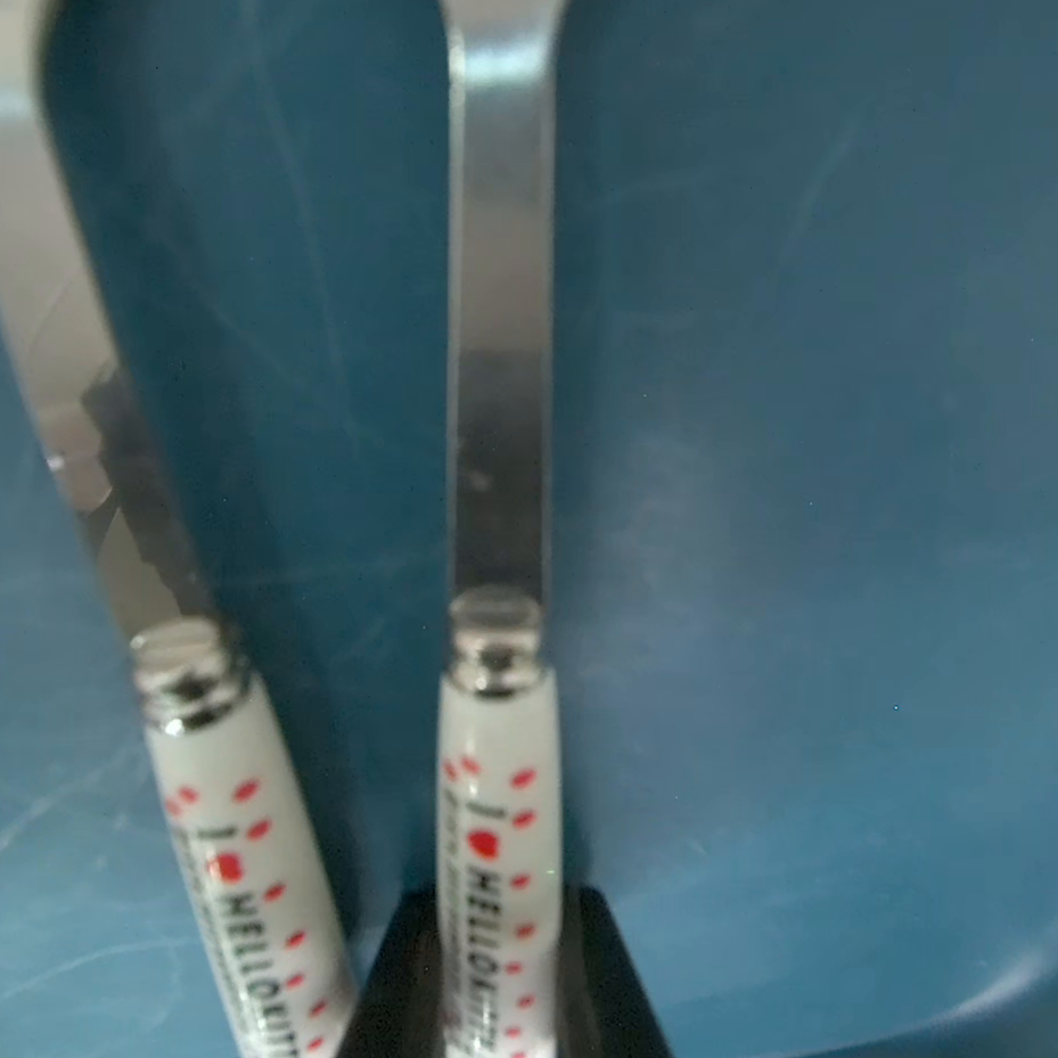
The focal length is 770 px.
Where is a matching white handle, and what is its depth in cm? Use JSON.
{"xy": [500, 808], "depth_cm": 7.3}
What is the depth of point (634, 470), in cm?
6.3
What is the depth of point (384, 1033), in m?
0.07
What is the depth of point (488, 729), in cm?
7.0
